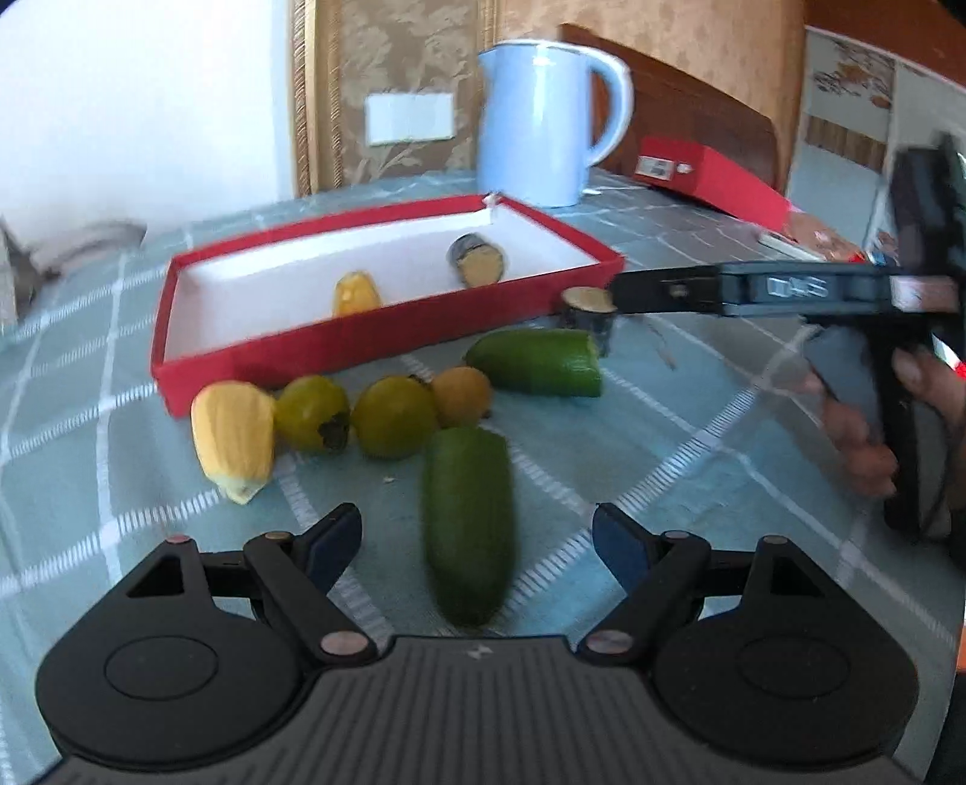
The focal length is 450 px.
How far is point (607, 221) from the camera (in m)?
0.525
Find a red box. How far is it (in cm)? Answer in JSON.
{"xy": [692, 170], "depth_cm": 62.8}
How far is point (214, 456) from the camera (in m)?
0.147
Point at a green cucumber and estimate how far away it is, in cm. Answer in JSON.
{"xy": [468, 475], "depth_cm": 15.0}
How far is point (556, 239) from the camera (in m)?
0.371
